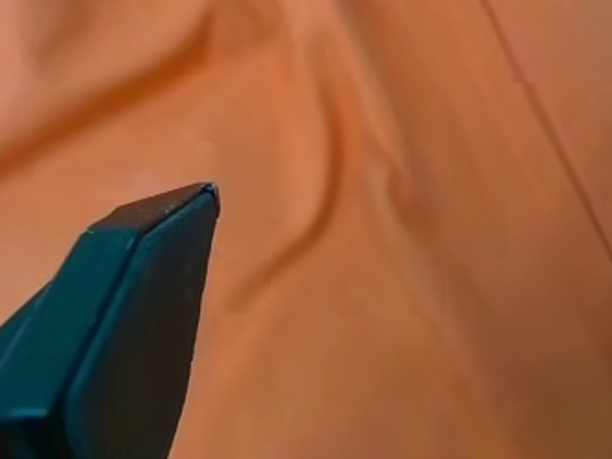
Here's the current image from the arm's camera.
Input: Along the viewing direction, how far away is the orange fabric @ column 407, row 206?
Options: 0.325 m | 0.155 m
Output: 0.155 m
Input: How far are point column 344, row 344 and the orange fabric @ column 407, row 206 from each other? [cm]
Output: 3.2 cm
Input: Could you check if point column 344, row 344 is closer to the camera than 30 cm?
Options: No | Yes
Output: Yes
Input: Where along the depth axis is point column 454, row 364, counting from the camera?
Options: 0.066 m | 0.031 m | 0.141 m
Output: 0.141 m
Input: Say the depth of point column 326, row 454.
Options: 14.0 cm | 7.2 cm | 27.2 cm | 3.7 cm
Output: 14.0 cm
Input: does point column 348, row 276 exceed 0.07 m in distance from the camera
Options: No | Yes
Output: Yes
